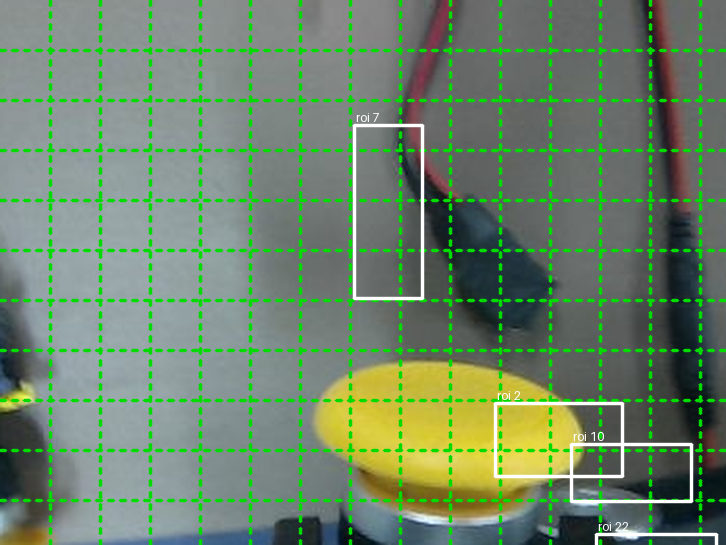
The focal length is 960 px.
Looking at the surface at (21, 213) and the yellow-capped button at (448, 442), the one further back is the surface at (21, 213).
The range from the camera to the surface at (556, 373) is twenty-seven centimetres.
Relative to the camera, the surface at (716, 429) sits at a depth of twenty-eight centimetres.
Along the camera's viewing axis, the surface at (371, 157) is twenty-six centimetres out.
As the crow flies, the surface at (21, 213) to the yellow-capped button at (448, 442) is sixteen centimetres.
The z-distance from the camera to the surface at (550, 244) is twenty-seven centimetres.
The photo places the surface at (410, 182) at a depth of twenty-six centimetres.
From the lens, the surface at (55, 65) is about twenty-five centimetres away.
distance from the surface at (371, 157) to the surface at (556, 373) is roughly eight centimetres
